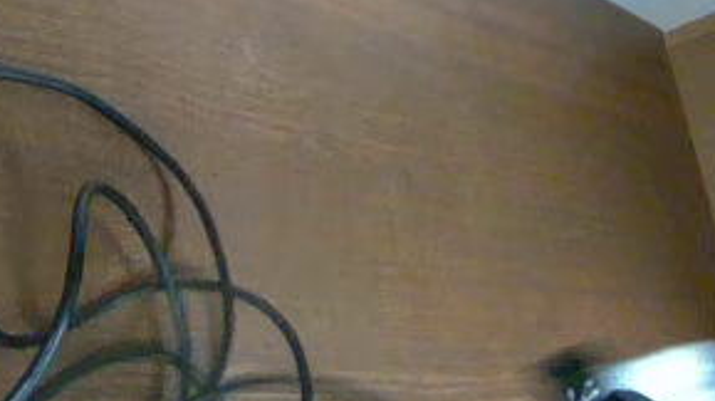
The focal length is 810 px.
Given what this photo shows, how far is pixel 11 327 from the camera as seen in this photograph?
330mm

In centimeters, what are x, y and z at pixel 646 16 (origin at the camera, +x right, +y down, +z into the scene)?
(33.6, -22.0, 100.1)

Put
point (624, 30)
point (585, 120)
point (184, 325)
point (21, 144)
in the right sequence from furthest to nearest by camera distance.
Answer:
point (624, 30) → point (585, 120) → point (184, 325) → point (21, 144)

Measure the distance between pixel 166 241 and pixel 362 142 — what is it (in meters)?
0.183

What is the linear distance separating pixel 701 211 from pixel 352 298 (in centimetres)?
61.3

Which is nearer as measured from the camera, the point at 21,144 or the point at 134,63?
the point at 21,144

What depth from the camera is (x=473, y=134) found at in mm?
652

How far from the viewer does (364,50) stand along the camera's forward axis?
57.3cm

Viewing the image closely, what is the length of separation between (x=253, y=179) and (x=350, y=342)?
0.113 meters

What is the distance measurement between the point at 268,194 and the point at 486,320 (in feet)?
0.693

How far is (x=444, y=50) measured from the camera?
65.3 cm

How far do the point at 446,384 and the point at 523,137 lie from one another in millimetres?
254

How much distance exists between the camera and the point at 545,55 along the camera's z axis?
0.789m

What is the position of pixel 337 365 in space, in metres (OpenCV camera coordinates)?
(-0.013, 0.094, 0.474)

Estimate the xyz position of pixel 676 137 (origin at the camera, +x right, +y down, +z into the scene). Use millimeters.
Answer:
(357, -74, 982)

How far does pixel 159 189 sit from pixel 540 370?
1.149 ft

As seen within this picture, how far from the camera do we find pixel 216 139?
446 mm

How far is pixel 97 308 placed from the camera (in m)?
0.364

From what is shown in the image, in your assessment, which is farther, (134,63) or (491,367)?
(491,367)

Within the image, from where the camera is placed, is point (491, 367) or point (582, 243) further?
point (582, 243)

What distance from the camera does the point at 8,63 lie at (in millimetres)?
357

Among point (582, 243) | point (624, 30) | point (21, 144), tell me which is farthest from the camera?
point (624, 30)

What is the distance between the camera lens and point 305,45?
1.728 feet
